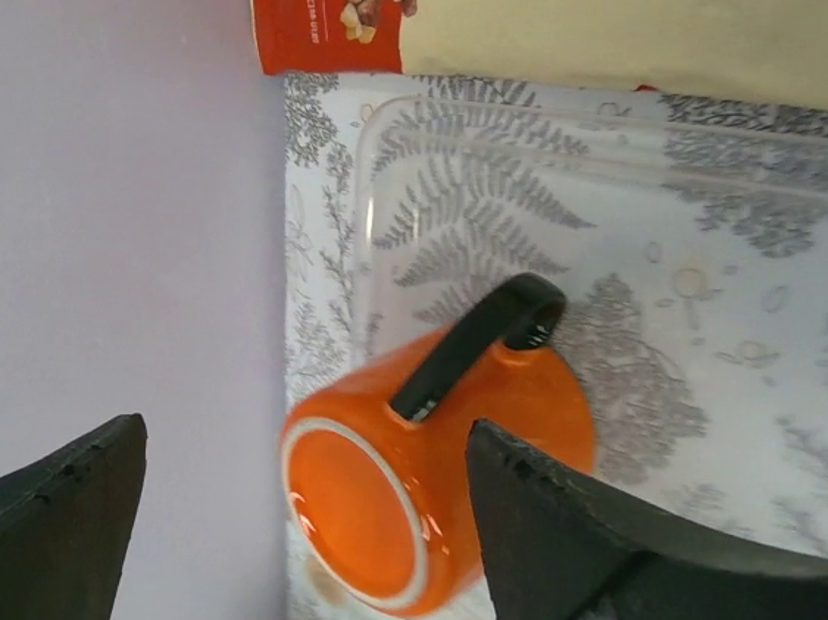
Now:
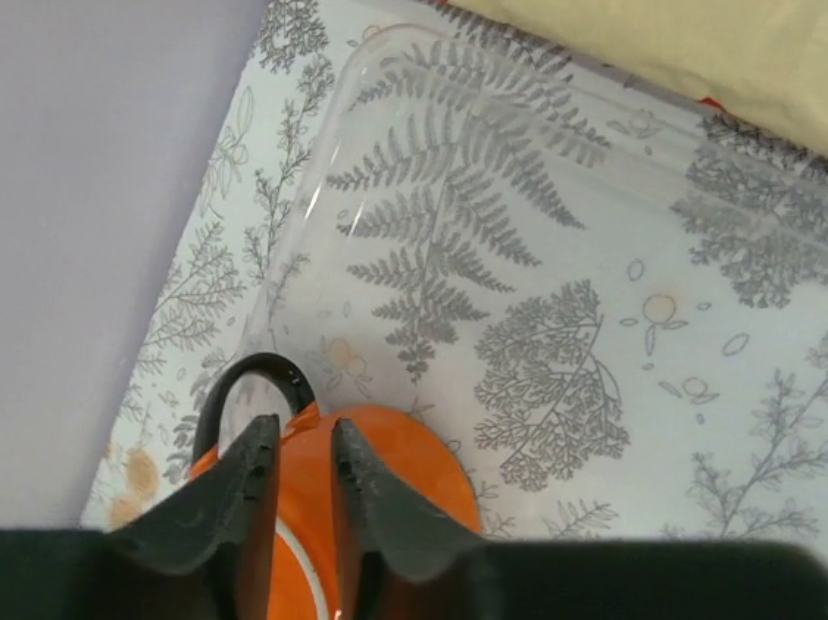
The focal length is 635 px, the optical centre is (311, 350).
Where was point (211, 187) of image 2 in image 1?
[293, 274]
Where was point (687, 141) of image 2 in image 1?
[654, 122]
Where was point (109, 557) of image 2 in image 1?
on the gripper
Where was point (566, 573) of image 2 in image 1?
on the gripper
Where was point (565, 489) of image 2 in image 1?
[665, 477]
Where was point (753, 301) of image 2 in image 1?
[776, 252]
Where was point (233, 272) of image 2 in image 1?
[331, 341]
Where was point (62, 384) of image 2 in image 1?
[231, 468]
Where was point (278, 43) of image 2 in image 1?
[302, 142]
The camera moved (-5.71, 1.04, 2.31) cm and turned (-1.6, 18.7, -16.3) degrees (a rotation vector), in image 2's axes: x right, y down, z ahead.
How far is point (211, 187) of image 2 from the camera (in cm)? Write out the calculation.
Same point in image 1: (293, 274)
Lens distortion: small
Corrected for the turn = (293, 274) rotated by (1.6, -18.7, 16.3) degrees = (105, 218)
Disparity in x = 105 − 211 = -106 px
Pixels from centre = 105 − 311 = -206 px
Depth = (focal length × move right − pixels from centre × move ahead) / disparity = (635 × (-5.71) − (-206) × 2.31) / (-106) = (-3625.85 − (-475.86)) / (-106) = -3149.99 / (-106) = 29.7 cm
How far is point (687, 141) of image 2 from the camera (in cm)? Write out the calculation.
Same point in image 1: (654, 122)
Lens distortion: small
Corrected for the turn = (654, 122) rotated by (1.6, -18.7, 16.3) degrees = (468, 197)
Disparity in x = 468 − 687 = -219 px
Pixels from centre = 468 − 311 = 157 px
Depth = (focal length × move right − pixels from centre × move ahead) / disparity = (635 × (-5.71) − 157 × 2.31) / (-219) = (-3625.85 − 362.67) / (-219) = -3988.52 / (-219) = 18.2 cm
